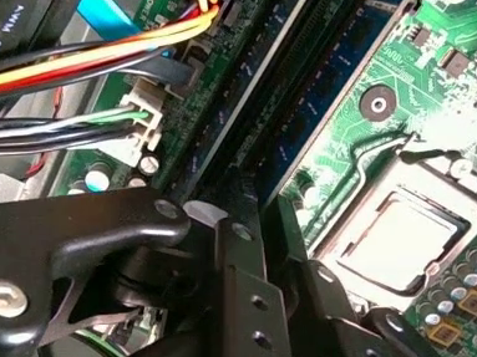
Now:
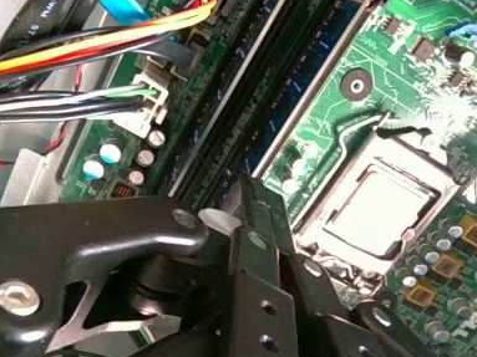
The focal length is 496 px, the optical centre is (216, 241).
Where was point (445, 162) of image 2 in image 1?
[476, 189]
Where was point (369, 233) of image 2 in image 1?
[388, 267]
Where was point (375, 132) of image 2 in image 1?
[398, 156]
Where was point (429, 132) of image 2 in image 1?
[459, 156]
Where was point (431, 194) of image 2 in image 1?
[459, 225]
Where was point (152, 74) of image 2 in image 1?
[143, 92]
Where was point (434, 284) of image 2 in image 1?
[459, 320]
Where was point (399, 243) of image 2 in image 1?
[421, 277]
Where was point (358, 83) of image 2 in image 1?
[379, 102]
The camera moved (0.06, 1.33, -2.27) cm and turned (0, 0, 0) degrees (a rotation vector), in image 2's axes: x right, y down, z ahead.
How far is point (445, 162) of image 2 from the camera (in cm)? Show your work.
In image 1: (476, 189)
Lens distortion: small
Corrected for the turn = (476, 189) rotated by (0, 0, 0) degrees = (476, 189)
Shift in x = 476 − 445 = 31 px
Pixels from centre = 476 − 216 = 260 px
Depth = (focal length × move right − pixels from centre × move ahead) / shift = (496 × 0.06 − 260 × (-2.27)) / 31 = (29.76 − (-590.2)) / 31 = 619.96 / 31 = 20.0 cm
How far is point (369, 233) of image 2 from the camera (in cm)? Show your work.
In image 1: (388, 267)
Lens distortion: small
Corrected for the turn = (388, 267) rotated by (0, 0, 0) degrees = (388, 267)
Shift in y = 267 − 233 = 34 px
Pixels from centre = 267 − 241 = 26 px
Depth = (focal length × move down − pixels from centre × move ahead) / shift = (496 × 1.33 − 26 × (-2.27)) / 34 = (659.68 − (-59.02)) / 34 = 718.7 / 34 = 21.1 cm
